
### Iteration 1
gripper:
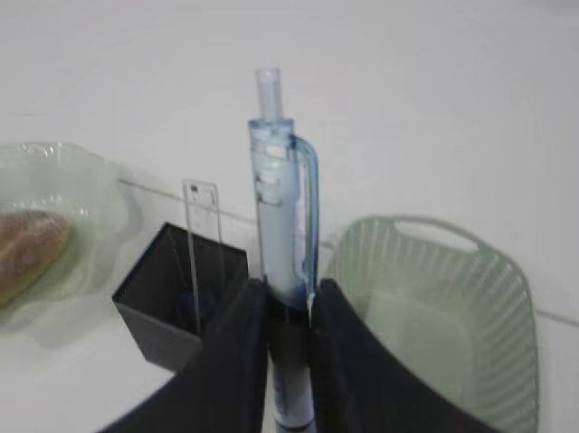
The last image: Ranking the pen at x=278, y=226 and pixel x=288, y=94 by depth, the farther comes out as pixel x=288, y=94.
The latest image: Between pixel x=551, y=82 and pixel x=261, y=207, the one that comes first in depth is pixel x=261, y=207.

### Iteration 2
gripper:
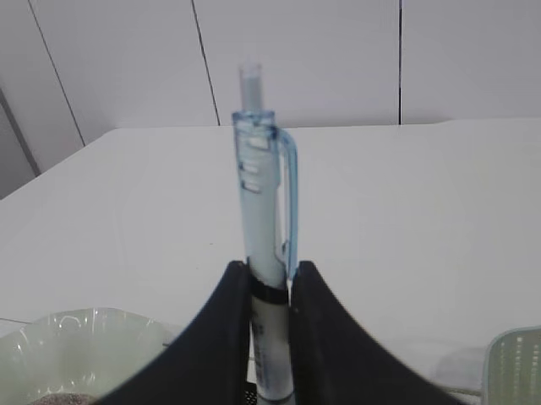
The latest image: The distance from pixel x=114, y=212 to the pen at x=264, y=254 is 62 centimetres.
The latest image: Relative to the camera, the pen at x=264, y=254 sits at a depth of 11 centimetres.
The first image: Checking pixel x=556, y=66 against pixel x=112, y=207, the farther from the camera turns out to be pixel x=556, y=66.
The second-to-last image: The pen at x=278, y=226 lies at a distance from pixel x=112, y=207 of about 39 centimetres.
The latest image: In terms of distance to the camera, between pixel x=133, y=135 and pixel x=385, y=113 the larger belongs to pixel x=133, y=135.
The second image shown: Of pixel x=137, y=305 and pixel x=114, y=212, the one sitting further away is pixel x=114, y=212.
